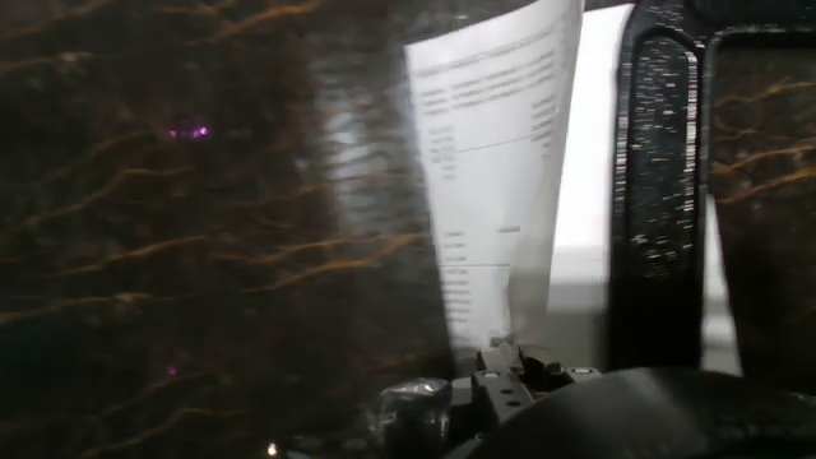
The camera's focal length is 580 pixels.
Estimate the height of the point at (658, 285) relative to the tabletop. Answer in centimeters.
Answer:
Its height is 1.5 cm.
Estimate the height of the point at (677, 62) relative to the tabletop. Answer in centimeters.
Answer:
Its height is 1.7 cm.
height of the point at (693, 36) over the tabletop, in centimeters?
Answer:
It's 1.8 cm up.
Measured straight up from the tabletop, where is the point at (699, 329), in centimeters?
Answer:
Its height is 1.7 cm.
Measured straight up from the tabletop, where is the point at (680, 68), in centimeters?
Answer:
It's 1.7 cm up.
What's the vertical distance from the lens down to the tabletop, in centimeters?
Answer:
The camera is at 32.6 cm.
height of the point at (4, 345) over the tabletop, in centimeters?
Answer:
Its height is 0.0 cm.
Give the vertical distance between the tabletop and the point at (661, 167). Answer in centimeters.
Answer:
It's 1.5 cm up.
